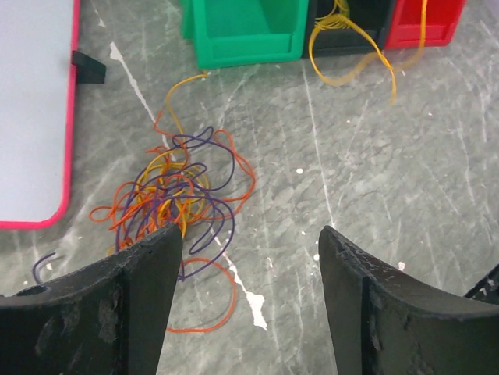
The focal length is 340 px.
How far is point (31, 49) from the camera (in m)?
0.27
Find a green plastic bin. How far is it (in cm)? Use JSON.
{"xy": [226, 23], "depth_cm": 39.3}
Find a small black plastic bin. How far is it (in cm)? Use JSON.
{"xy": [329, 42], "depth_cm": 38.6}
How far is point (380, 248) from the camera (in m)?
0.38
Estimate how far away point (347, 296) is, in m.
0.10
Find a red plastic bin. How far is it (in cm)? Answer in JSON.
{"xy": [442, 34], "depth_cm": 45.7}
